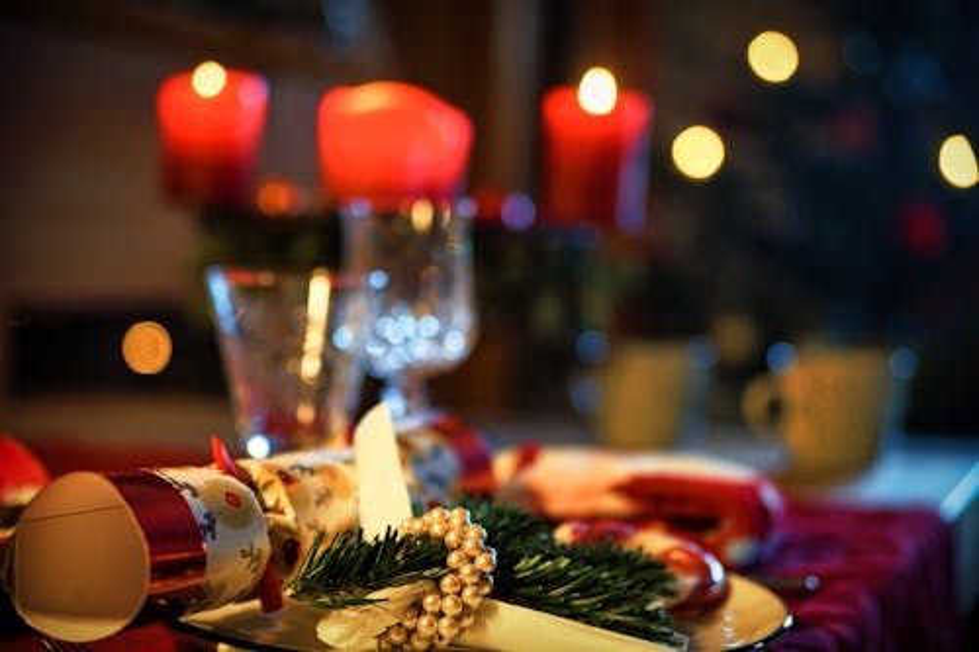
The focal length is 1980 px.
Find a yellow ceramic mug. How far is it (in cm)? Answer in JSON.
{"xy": [831, 408], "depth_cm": 149.8}
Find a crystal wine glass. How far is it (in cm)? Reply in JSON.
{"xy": [414, 294], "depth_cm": 125.9}
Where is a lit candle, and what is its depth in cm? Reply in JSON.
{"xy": [596, 153], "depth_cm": 142.0}
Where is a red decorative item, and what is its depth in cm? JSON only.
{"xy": [651, 496], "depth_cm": 111.0}
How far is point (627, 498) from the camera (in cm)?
111.7
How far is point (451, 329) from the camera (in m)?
1.285
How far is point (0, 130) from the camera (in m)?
2.229
